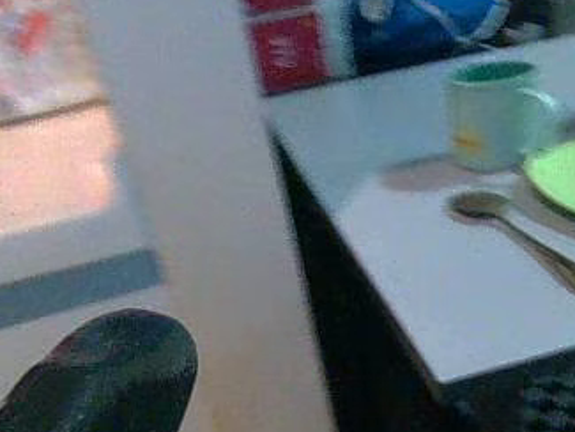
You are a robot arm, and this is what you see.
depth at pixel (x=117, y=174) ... 453 millimeters
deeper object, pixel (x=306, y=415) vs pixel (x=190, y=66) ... Pixel (x=306, y=415)
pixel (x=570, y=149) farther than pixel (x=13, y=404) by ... 501 millimeters
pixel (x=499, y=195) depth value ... 538 millimeters
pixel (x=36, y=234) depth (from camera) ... 457 millimeters
